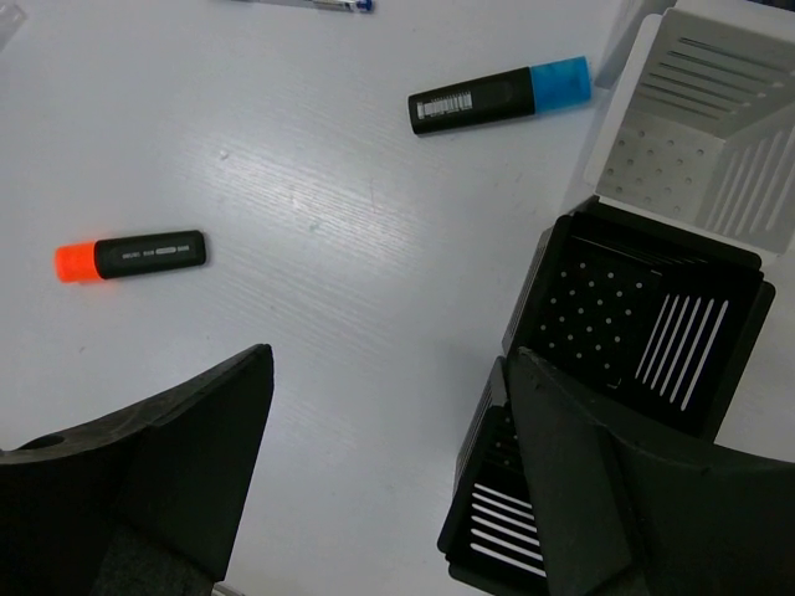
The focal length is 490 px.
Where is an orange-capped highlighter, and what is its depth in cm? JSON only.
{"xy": [137, 255], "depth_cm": 32.3}
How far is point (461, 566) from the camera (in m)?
0.202
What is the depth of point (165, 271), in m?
0.337
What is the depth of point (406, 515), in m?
0.318
